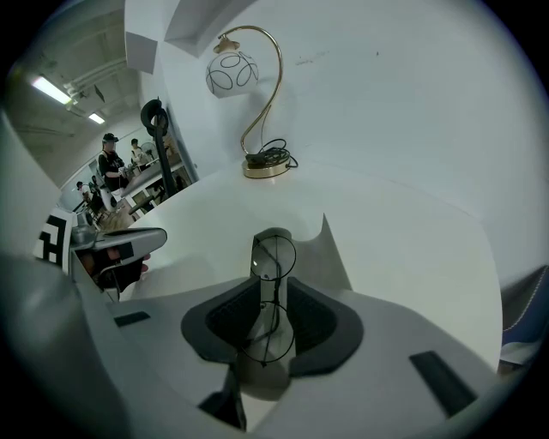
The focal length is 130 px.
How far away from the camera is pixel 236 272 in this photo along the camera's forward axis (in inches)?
6.27

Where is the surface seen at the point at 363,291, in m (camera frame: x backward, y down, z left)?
(-0.116, 0.082, -0.098)

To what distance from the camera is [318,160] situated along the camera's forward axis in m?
0.357

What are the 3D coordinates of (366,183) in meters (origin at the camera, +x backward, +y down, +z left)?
(-0.253, -0.076, -0.208)

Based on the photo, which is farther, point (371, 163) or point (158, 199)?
point (158, 199)

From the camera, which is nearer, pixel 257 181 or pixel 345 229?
pixel 345 229

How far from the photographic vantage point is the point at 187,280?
15.5 cm

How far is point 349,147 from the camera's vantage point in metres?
0.275

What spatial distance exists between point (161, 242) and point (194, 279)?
3.02 inches

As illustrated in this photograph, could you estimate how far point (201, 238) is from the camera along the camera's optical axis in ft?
0.696

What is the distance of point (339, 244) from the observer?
0.165 metres

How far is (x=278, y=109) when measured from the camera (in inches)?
13.01

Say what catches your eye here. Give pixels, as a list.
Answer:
- glasses (272, 255)

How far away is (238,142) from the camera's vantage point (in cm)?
55.7

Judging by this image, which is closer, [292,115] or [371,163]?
[371,163]

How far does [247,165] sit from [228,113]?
0.357 metres

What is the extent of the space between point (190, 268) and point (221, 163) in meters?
0.710

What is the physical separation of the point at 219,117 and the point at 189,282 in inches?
28.62
